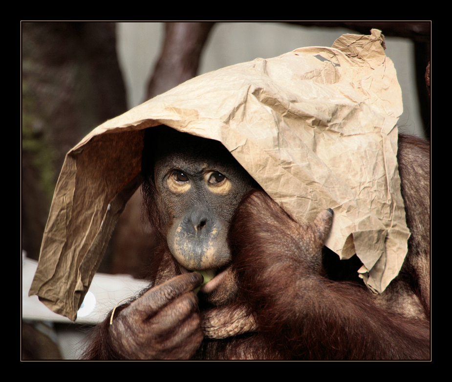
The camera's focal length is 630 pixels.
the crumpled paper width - 46.0 cm
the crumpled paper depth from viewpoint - 102.9 cm
